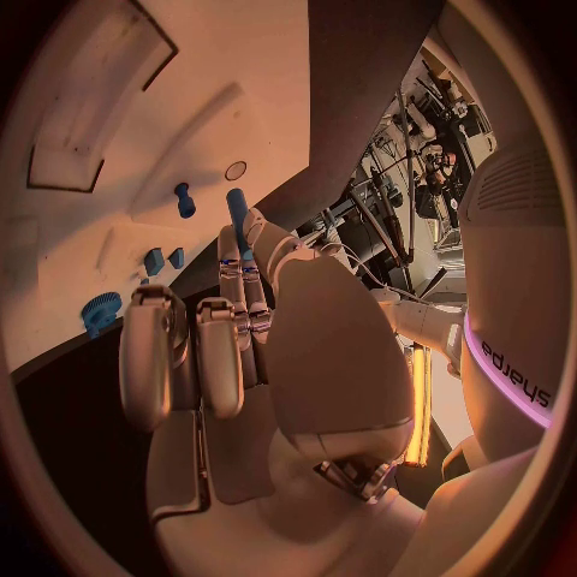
Between the point at 209,147 and the point at 152,255, the one closer to the camera is the point at 209,147.
The depth of the point at 171,256 minus the depth of the point at 172,174 comes out to 9.1 cm.
The depth at the point at 271,173 is 18.3 cm.
Given the point at 241,152 and the point at 280,154, the farther one from the lens is the point at 280,154.
